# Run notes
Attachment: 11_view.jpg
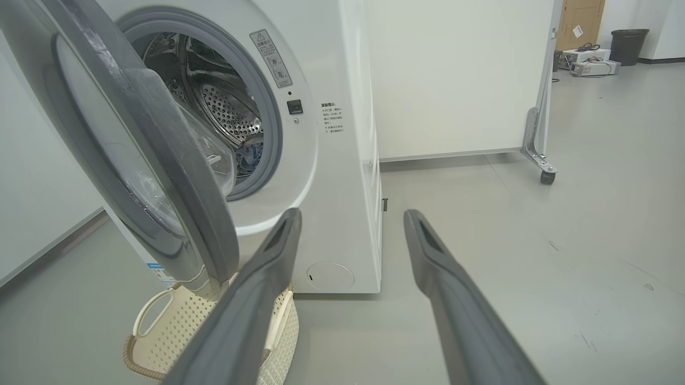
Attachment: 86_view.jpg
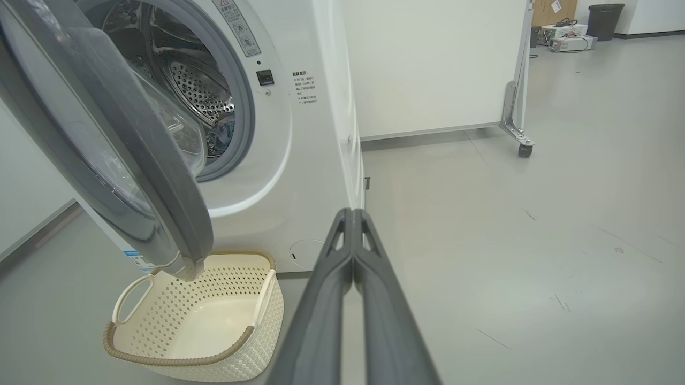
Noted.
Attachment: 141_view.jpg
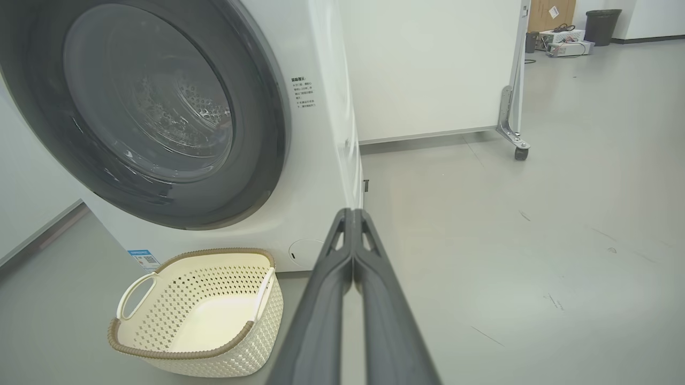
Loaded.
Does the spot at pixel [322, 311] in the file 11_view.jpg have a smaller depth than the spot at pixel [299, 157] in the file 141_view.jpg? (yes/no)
No.
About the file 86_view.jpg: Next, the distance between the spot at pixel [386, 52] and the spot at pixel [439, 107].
30.3 cm.
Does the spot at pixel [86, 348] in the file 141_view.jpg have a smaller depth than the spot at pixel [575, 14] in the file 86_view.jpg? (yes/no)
Yes.
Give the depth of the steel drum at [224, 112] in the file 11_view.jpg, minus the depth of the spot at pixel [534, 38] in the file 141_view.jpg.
-162.9 cm.
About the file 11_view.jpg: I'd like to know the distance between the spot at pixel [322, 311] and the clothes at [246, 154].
43.2 cm.
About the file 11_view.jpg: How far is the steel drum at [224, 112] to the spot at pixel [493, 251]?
90.3 cm.
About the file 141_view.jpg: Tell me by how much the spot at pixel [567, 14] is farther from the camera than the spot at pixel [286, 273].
168.1 cm.
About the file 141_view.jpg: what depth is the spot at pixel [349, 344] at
50.8 cm.
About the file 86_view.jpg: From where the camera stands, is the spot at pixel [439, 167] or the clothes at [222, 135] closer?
The clothes at [222, 135].
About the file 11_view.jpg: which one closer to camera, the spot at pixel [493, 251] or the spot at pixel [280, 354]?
The spot at pixel [280, 354].
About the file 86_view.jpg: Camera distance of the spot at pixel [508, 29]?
90.0 cm.
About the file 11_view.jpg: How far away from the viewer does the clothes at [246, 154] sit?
64.5 cm.
